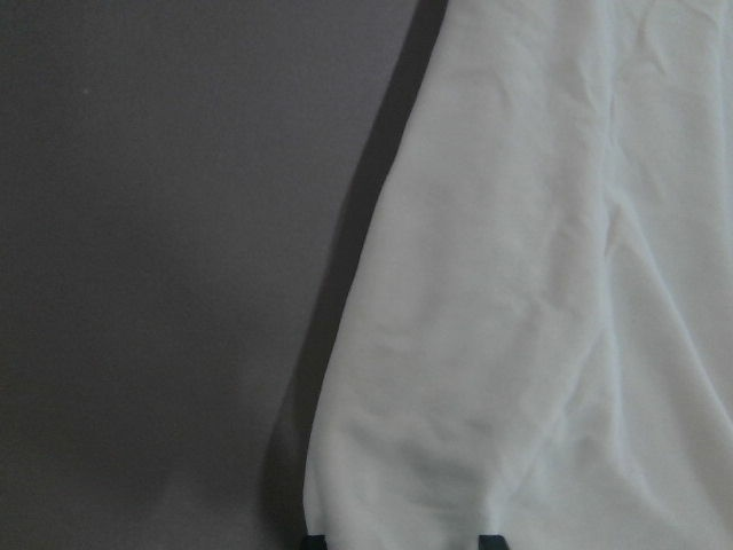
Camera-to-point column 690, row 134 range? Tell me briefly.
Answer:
That's 19.9 cm.
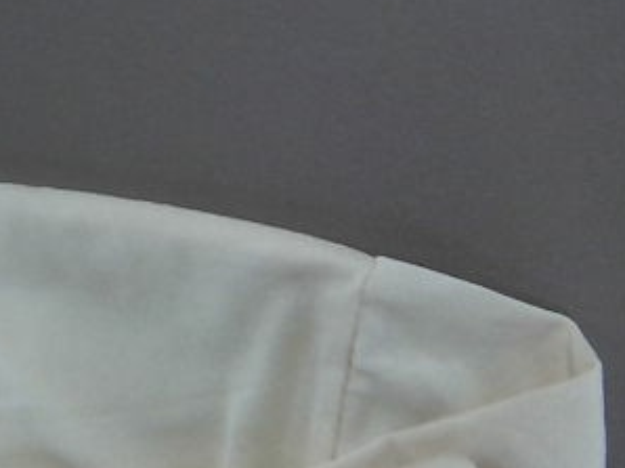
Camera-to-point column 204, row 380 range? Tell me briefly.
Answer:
That's 21.9 cm.
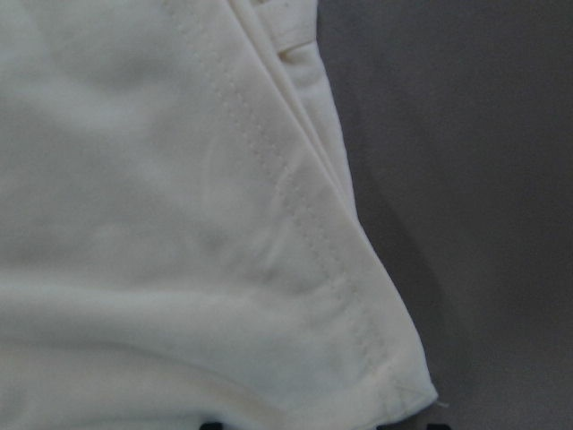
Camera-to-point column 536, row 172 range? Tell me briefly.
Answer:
That's 14.4 cm.
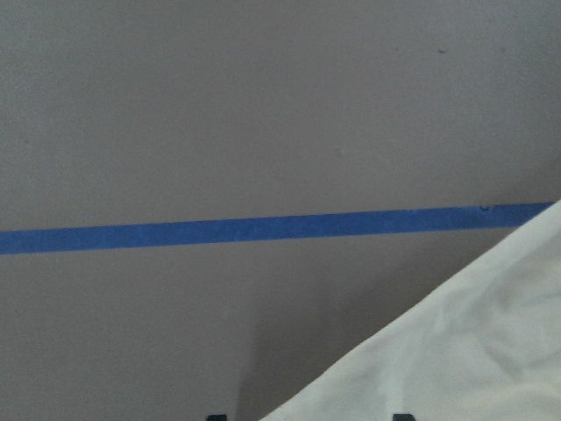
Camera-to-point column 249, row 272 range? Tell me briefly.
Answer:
That's 17.0 cm.
